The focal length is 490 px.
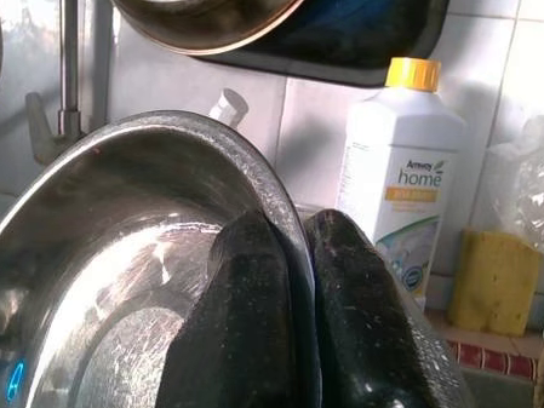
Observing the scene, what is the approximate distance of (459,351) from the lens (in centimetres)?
42.2

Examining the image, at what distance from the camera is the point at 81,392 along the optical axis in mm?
167

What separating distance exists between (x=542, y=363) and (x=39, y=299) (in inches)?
15.46

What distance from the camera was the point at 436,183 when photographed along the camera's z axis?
0.390 m

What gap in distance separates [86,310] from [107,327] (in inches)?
0.57

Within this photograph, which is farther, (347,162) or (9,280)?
(347,162)

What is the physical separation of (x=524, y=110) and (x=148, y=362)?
0.414 meters

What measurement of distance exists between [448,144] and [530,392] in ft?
0.702

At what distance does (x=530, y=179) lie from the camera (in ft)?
1.434

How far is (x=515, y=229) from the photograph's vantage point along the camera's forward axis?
43.0cm

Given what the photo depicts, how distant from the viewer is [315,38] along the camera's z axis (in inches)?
16.48

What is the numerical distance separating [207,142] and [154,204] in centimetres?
6.0

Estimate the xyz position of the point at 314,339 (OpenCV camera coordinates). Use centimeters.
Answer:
(0.6, 2.0, 7.4)

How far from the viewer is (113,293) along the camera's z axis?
175mm

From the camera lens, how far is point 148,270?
16.9 centimetres

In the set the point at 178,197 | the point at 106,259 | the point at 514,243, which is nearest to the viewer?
the point at 178,197

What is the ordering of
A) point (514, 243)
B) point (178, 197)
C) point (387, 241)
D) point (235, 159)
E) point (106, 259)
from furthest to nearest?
point (514, 243)
point (387, 241)
point (106, 259)
point (178, 197)
point (235, 159)

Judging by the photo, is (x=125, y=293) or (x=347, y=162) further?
(x=347, y=162)

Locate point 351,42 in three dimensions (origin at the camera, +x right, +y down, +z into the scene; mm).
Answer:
(67, -136, 416)

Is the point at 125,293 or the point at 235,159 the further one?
the point at 125,293

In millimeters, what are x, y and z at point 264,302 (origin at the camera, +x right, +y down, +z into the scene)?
(-1, 13, 66)

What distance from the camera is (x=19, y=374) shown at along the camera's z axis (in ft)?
0.595

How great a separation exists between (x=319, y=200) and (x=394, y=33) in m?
0.171
